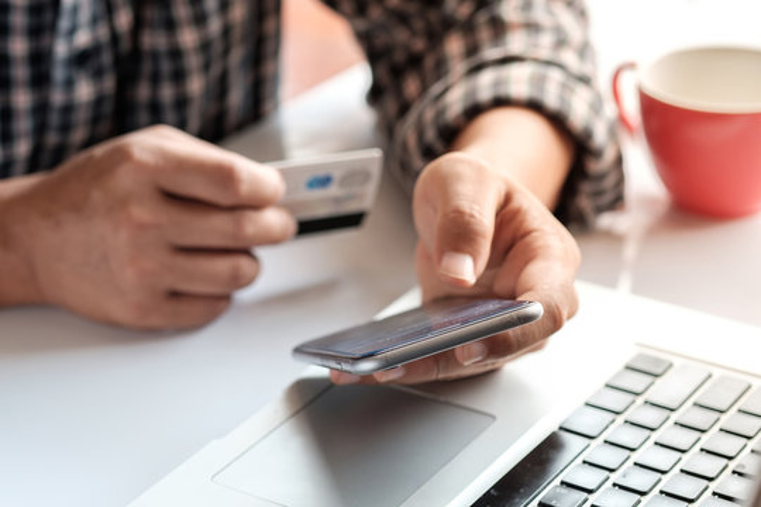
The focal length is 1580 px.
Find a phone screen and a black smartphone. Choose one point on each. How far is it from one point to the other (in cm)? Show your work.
Phone screen: at (412, 326), depth ≈ 81.6 cm
Black smartphone: at (415, 334), depth ≈ 77.0 cm
Difference in the image plane ≈ 0.2 cm
Depth difference = 81.6 - 77.0 = 4.6 cm
Total distance = √(difference in the image plane² + depth difference²) = √(0.2² + 4.6²) = 4.6 cm
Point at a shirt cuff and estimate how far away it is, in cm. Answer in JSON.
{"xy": [526, 92], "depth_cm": 107.3}
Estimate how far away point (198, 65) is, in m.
1.216
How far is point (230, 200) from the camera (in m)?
0.971
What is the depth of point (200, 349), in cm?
95.8
